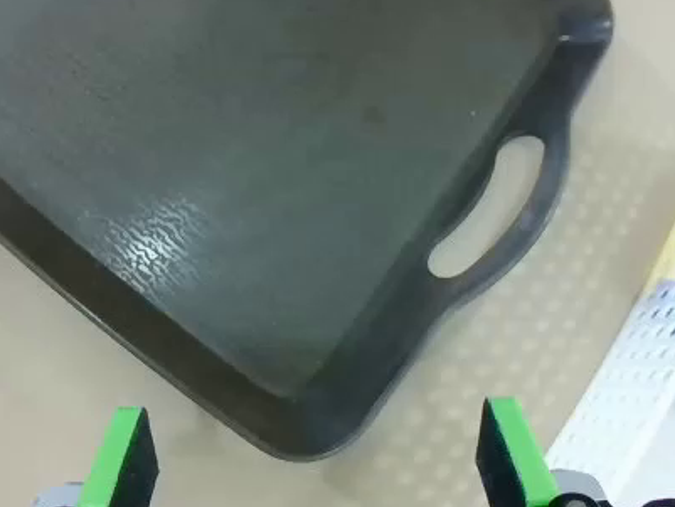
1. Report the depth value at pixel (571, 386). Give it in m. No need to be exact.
0.28 metres, roughly.
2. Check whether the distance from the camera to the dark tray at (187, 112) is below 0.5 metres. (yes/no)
Yes.
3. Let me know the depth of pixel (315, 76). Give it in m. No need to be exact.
0.27 metres or so.
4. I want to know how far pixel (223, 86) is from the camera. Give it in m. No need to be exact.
Depth: 0.26 metres.
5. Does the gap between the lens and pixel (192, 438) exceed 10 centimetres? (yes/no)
Yes.
